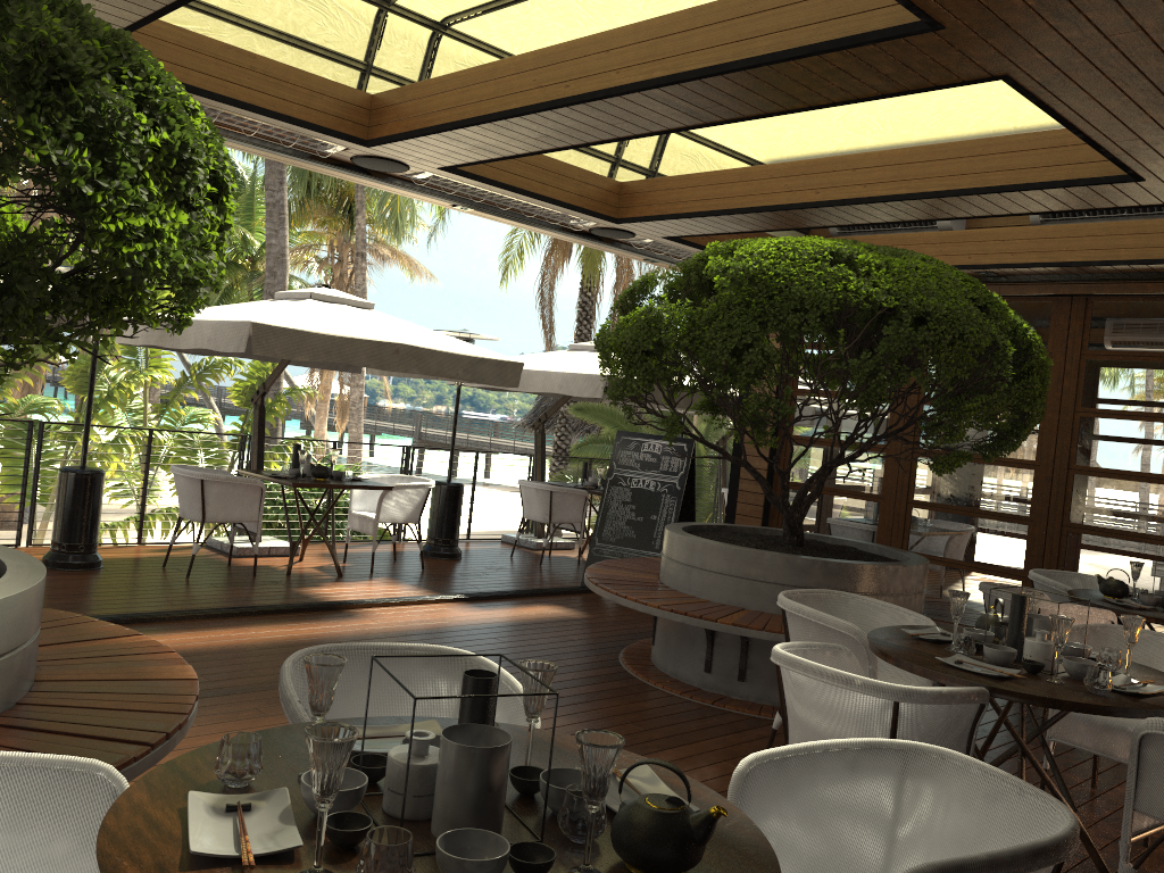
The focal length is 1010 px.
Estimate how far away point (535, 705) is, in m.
2.02
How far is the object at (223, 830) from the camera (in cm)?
164.9
